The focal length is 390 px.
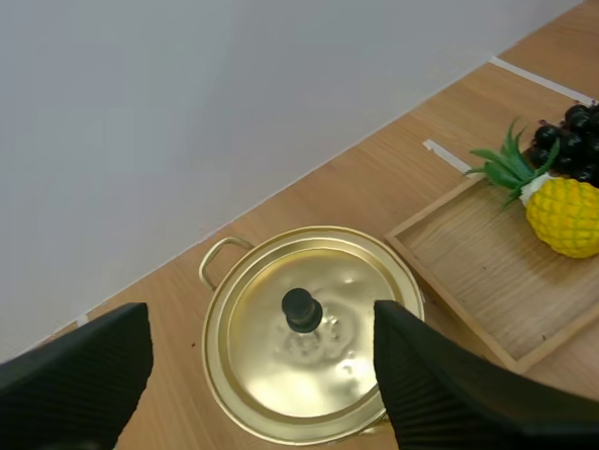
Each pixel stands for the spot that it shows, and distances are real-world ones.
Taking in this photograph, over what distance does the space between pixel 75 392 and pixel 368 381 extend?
21.1 centimetres

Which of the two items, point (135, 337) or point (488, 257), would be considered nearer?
point (135, 337)

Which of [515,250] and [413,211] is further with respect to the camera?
[413,211]

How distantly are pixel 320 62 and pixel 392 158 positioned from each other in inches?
5.60

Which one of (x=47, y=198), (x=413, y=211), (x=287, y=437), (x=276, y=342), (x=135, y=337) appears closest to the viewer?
(x=135, y=337)

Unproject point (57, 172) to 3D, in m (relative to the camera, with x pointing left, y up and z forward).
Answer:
(0.207, 0.045, 0.334)

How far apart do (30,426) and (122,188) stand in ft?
1.103

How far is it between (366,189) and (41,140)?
31.4 centimetres

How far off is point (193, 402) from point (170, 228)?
0.182m

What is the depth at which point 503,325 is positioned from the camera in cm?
31.5

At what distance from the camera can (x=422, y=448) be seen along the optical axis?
0.263 feet

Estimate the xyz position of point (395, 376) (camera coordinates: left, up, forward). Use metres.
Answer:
(-0.023, -0.037, 0.095)

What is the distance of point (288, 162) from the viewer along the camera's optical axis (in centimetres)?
46.0

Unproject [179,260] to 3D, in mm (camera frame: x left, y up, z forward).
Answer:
(140, -41, 461)

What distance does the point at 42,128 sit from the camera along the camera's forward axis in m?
0.307

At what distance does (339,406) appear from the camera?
255 millimetres

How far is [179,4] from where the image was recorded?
29.7 cm

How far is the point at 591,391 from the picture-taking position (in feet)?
0.921

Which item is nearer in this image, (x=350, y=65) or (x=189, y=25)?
(x=189, y=25)

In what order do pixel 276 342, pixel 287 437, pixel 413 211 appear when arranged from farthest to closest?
pixel 413 211, pixel 276 342, pixel 287 437

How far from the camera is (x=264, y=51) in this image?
357mm

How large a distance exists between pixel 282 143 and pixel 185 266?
17.9 centimetres

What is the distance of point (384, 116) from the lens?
49.1 cm
